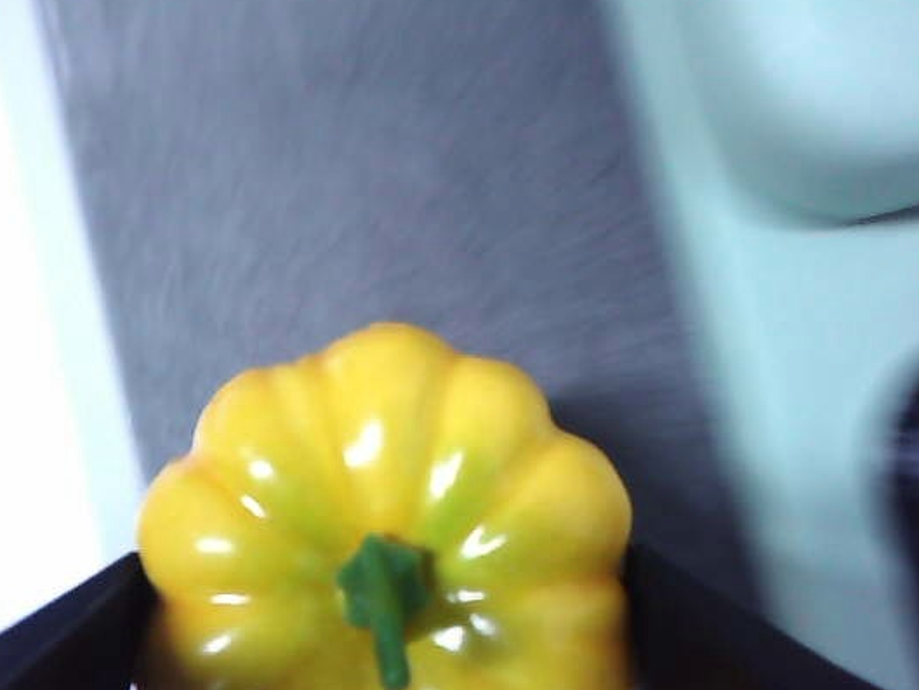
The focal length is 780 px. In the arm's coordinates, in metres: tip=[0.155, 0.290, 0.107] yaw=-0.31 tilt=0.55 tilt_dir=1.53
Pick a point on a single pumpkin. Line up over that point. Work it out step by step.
Single pumpkin: at (388, 583)
Where the gripper would land: (390, 576)
Gap right in the image ≈ 0.003 m
Gap up in the image ≈ 0.001 m
Image right, in the arm's axes = (cos(yaw), sin(yaw)) = (cos(-0.31), sin(-0.31)) = (0.952, -0.305)
Image up, in the arm's axes = (-sin(yaw), cos(yaw)) = (0.305, 0.952)
Move = gap right * image right + gap up * image up = 0.003 * (0.952, -0.305) + 0.001 * (0.305, 0.952) = (0.003, 0.000) m
Goal = tip + move = (0.155, 0.290) + (0.003, 0.000) = (0.158, 0.290) m
Distance to move = sqrt(0.003^2 + 0.000^2) = 0.003 m
Lined up before the move (within 0.02 m)? 0.003 < 0.02, so yes
